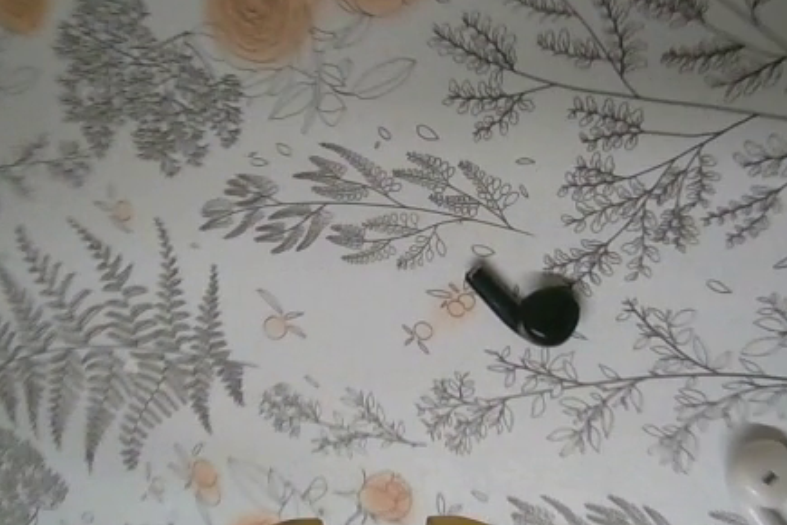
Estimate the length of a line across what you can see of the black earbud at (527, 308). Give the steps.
True size ≈ 2.7 cm
Opposite edges: (480, 298), (577, 320)
Size in pixels = √((577 − 480)² + (320 − 298)²) = 99 px
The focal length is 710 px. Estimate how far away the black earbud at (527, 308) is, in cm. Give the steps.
Distance = focal length × true size ÷ size in pixels = 710 × 2.7 ÷ 99 = 19.4 cm
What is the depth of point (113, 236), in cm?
25.9
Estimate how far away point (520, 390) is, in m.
0.202
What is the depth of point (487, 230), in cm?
19.9
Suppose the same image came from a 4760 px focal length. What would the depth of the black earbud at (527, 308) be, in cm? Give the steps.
Distance = focal length × true size ÷ size in pixels = 4760 × 2.7 ÷ 99 = 129.8 cm
